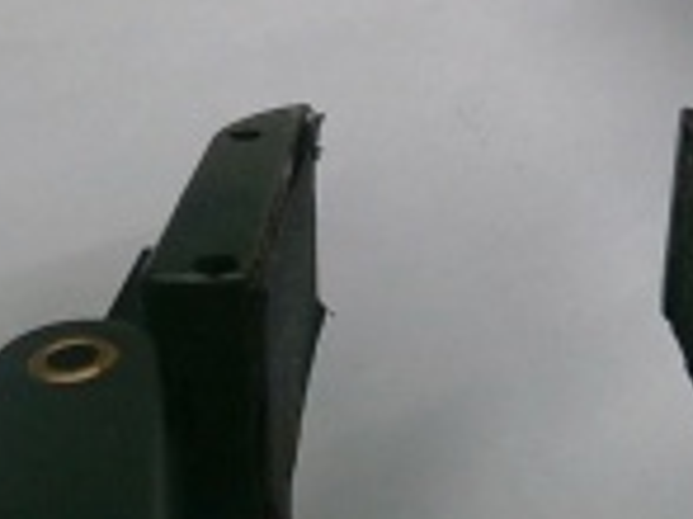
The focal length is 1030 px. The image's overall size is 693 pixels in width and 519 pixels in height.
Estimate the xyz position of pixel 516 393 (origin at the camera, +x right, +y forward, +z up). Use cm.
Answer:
(2.3, 14.0, -1.8)

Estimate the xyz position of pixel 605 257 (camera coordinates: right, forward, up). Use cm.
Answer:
(3.9, 15.2, 0.1)

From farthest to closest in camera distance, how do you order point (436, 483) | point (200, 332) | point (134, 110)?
point (134, 110)
point (436, 483)
point (200, 332)

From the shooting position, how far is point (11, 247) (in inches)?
5.56

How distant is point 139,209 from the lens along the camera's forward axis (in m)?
0.146

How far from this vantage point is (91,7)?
0.533ft

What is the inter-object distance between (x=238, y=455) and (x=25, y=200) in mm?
78

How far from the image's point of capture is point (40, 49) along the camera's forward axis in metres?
0.157

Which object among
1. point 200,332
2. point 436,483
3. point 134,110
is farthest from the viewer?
point 134,110

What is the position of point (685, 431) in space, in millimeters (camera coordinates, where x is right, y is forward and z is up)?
(46, 141, -23)

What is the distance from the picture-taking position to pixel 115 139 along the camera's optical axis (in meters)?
0.151

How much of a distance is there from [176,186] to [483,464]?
58 millimetres

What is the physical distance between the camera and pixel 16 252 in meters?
0.141

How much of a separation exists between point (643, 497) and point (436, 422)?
0.029m

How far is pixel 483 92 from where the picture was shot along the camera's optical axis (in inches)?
6.47

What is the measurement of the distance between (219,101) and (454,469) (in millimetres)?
65

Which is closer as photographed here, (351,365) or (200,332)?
(200,332)

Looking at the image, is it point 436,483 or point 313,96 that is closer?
point 436,483

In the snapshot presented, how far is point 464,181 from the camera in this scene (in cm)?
15.5

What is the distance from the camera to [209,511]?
81 millimetres

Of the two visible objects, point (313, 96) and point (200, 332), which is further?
point (313, 96)

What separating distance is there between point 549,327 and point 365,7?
6.3 centimetres
